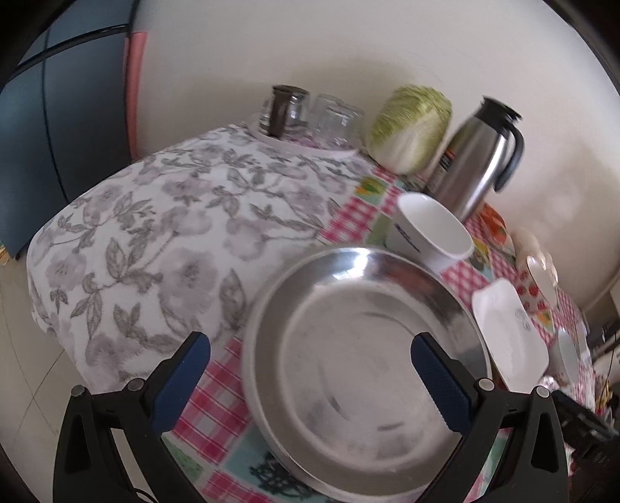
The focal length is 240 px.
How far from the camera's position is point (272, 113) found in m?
0.374

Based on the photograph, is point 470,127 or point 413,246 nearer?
point 413,246

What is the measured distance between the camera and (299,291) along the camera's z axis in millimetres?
206

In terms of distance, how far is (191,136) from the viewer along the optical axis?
80.9 centimetres

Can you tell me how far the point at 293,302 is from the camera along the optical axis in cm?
20.2

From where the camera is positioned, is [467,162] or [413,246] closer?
[413,246]

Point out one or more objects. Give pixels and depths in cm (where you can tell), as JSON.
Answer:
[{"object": "cabbage", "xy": [410, 128], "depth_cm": 36.4}, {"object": "steel thermos jug", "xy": [476, 154], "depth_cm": 32.4}, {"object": "grey floral cloth", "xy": [174, 231], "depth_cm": 23.1}, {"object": "white square plate", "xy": [508, 332], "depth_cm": 24.9}, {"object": "plain white bowl", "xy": [430, 231]}, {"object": "round steel plate", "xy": [364, 364], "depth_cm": 18.9}]

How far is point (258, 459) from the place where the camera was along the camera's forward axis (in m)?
0.116

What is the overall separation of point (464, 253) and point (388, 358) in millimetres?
153

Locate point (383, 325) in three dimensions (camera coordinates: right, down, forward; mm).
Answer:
(73, 59, 220)

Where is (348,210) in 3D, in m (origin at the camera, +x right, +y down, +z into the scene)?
(0.056, -0.079, 0.330)

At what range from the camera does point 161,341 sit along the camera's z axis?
0.519 ft

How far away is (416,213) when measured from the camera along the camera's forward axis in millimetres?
305

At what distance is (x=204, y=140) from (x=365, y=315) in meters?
0.426

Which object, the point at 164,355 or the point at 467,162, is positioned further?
the point at 467,162

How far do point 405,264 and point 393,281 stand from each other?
2.3 centimetres

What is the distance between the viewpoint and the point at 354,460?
132 mm

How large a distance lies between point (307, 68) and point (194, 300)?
670mm
